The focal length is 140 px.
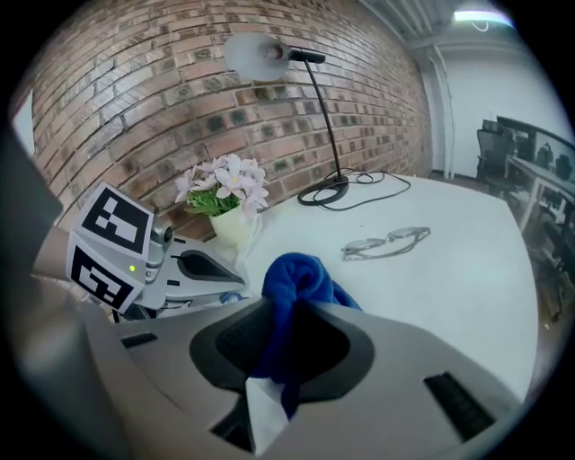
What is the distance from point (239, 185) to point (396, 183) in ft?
1.445

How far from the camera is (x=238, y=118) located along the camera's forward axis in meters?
0.304

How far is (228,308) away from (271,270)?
45 mm

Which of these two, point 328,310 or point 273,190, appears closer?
point 328,310

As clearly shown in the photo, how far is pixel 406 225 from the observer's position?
191 mm

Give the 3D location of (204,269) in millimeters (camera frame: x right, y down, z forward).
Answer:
(-112, 55, 164)

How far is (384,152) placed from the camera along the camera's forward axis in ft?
2.309

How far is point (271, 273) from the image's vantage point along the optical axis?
109 millimetres

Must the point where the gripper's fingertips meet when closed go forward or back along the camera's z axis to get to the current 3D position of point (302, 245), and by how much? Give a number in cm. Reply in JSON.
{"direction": "forward", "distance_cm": 12.9}

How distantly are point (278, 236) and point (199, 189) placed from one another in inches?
7.79

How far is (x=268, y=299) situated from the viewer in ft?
0.323

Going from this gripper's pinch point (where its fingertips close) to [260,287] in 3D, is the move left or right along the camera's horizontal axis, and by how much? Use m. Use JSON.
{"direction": "left", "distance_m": 0.030}

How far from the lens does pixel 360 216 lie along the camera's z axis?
10.15 inches

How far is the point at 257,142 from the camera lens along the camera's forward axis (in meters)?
0.355

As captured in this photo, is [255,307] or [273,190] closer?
[255,307]

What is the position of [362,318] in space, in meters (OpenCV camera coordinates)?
(0.044, 0.052, 0.063)

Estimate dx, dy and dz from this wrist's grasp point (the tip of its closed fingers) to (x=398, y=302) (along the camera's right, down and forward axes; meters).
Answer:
(0.125, 0.025, 0.001)

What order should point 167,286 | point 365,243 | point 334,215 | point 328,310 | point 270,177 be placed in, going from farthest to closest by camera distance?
point 270,177 > point 334,215 > point 365,243 > point 167,286 > point 328,310

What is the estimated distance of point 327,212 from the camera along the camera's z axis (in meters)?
0.309

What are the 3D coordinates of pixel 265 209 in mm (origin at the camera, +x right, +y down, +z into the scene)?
(-67, -61, 431)

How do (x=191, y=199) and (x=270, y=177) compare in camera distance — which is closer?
(x=191, y=199)

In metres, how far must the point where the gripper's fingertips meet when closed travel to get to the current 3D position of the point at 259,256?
0.145

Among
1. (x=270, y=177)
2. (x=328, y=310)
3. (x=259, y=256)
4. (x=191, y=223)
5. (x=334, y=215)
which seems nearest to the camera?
(x=328, y=310)

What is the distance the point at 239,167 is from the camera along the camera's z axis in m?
0.240

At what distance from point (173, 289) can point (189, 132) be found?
370 millimetres

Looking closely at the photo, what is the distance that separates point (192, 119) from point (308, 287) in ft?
1.455

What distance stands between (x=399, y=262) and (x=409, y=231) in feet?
0.235
